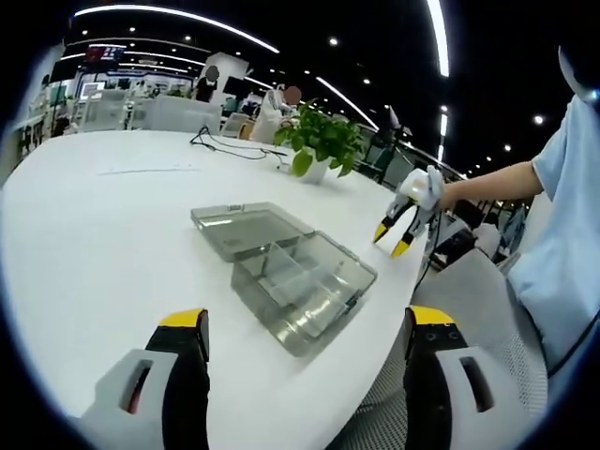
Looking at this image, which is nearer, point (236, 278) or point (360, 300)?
point (236, 278)

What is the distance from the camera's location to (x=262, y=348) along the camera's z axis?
0.16m

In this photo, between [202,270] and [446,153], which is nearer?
[202,270]

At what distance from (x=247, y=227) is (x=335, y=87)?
5.37 meters

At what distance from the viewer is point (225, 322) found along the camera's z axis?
0.535 feet

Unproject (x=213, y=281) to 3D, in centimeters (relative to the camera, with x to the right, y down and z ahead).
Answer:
(-10.4, 6.6, 20.0)

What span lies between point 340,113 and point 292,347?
558.0 cm

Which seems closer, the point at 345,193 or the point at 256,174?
the point at 256,174

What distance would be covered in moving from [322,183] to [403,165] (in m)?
4.50

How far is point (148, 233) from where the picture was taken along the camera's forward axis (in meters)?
0.21

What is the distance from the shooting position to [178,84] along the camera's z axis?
10.985ft

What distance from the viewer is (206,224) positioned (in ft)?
0.79

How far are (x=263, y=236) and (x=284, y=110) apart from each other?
1.65 m

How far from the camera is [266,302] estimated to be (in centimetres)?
16.6

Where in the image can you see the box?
(302, 280)

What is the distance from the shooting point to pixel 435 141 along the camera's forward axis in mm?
4081

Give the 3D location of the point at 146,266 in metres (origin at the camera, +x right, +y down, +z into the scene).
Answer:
(-0.179, 0.049, 0.167)

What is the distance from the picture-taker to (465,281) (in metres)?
0.24
